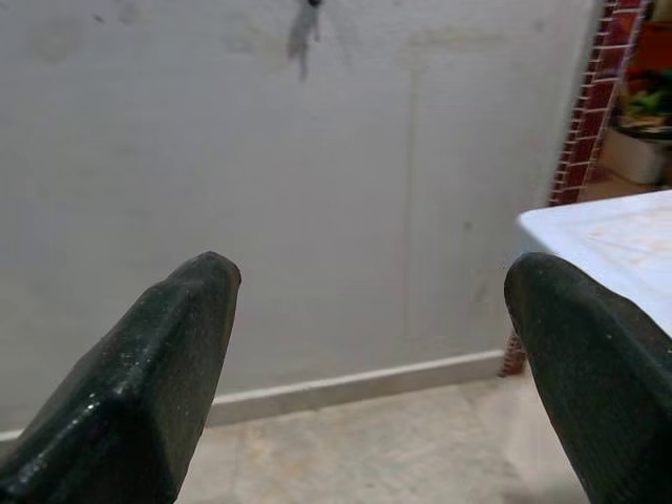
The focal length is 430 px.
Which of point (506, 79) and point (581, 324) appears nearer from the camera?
point (581, 324)

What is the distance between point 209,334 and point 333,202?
73.4 cm

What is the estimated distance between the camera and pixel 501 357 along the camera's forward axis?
3.617 ft

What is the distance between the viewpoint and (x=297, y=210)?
2.635ft

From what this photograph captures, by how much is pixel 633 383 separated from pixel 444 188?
31.83 inches

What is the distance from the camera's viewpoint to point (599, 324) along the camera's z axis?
0.07m

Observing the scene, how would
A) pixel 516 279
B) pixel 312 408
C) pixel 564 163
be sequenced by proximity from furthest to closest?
pixel 312 408
pixel 564 163
pixel 516 279

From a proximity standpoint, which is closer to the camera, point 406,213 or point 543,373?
point 543,373

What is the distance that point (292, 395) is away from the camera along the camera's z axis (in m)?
1.02

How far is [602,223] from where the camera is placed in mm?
375

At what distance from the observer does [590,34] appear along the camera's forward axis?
74.6cm

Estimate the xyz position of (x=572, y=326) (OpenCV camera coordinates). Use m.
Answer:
(0.043, 0.014, 0.076)

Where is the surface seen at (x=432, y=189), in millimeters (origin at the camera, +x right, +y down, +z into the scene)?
(192, -111, 835)

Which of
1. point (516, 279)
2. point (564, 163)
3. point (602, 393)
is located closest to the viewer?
point (602, 393)

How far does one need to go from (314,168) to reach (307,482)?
66.8 centimetres

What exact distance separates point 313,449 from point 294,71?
80.6 centimetres

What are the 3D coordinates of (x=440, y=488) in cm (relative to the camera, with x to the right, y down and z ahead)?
(22.5, 51.5, 89.3)

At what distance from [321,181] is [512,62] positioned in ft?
1.33

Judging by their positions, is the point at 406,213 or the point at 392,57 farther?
the point at 406,213

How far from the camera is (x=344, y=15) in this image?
0.65m

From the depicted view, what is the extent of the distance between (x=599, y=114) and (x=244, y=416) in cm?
100.5

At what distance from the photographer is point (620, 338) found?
0.216 feet

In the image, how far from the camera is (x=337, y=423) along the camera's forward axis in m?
1.03
